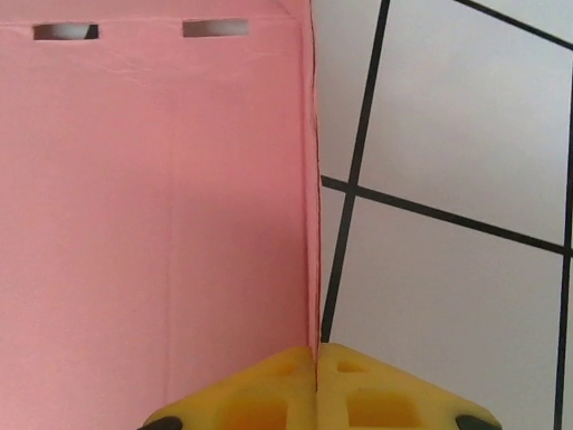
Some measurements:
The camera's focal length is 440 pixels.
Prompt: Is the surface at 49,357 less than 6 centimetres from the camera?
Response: no

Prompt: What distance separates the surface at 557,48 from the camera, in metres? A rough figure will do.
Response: 0.20

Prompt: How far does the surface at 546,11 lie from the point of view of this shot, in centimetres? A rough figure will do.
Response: 20

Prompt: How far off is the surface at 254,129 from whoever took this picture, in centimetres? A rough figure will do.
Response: 15

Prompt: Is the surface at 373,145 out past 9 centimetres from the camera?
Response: yes

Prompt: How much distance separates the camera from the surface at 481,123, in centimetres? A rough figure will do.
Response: 18

